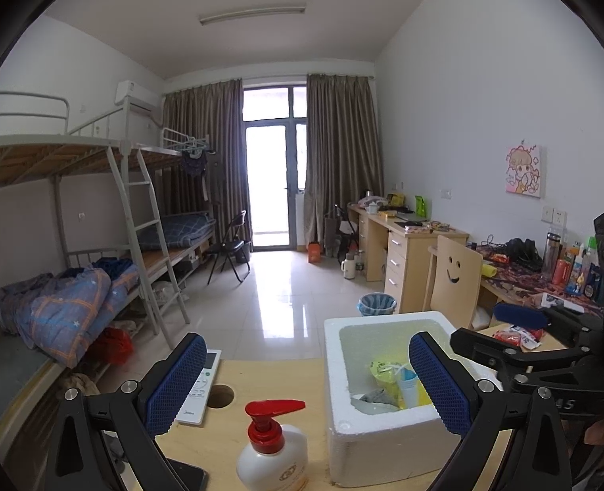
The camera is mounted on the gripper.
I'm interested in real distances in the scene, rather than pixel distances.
Q1. how far away is the point at (388, 141) from the point at (496, 240)
A1. ~7.6ft

Q2. depth of the point at (388, 141)
A2. ~10.0ft

Q3. For this image, determine the depth of the point at (496, 240).
A3. ~4.1ft

Q4. What depth does the camera see the point at (278, 443) at?
A4. ~0.5ft

Q5. The point at (450, 187) from the point at (197, 439), distance?
A5. ~7.3ft

Q6. How far is the point at (273, 208) away from the point at (278, 443)?
A6. ~12.1ft

